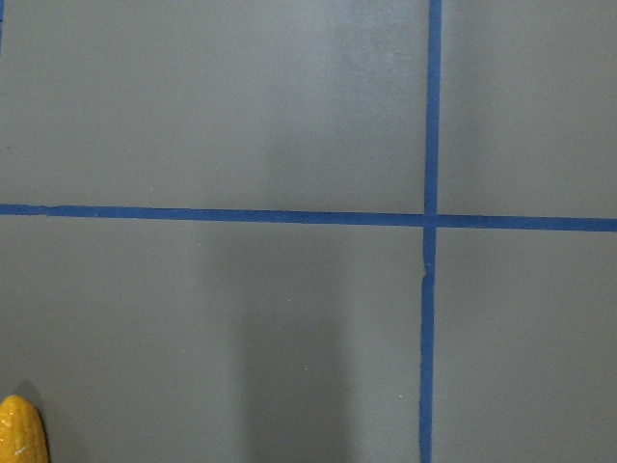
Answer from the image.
### Depth reading at point (122, 281)?
a) 8 inches b) 15 inches
b)

### How far away from the viewer does point (230, 290) sit?
a) 15 inches b) 26 inches c) 77 inches d) 45 inches
a)

### How far does point (400, 225) lie from the point of view of this shot?
a) 14 inches b) 26 inches c) 8 inches
a)

### Tell me the distance from the viewpoint to point (382, 363).
a) 14 inches b) 29 inches c) 7 inches
a)

